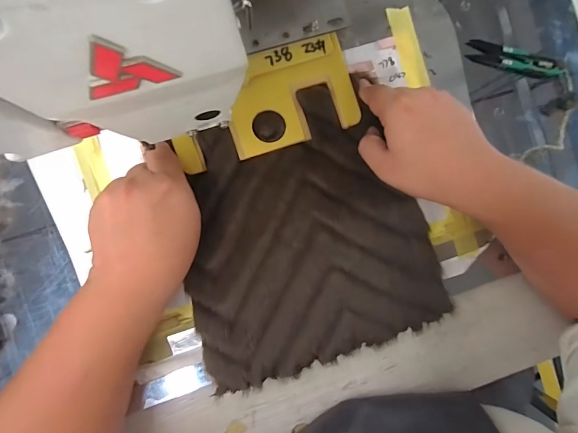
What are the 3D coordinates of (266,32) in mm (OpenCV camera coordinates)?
(-21, -174, 326)

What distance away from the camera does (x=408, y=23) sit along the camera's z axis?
35.0cm

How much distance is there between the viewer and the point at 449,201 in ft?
0.930

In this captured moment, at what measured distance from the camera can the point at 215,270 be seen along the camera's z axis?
33.0 centimetres

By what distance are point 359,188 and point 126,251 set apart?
0.211m

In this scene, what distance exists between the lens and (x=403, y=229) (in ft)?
1.086

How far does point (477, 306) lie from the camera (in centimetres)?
36.6

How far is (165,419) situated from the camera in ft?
1.196

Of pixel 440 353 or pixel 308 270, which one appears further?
pixel 440 353

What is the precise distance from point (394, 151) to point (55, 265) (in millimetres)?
333

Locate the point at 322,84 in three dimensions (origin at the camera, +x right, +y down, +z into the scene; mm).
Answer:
(34, -131, 337)

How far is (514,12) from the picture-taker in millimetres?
359

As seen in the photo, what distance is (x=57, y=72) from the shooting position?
13.3 centimetres

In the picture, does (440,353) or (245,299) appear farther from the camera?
(440,353)

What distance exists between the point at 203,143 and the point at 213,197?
0.173 ft

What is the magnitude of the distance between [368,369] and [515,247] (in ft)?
0.651

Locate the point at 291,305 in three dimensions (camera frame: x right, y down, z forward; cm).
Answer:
(0.3, 8.6, 32.9)

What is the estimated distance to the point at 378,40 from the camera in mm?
346

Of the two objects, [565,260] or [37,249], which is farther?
[37,249]

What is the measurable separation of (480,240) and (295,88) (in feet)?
0.819

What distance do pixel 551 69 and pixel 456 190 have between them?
204mm
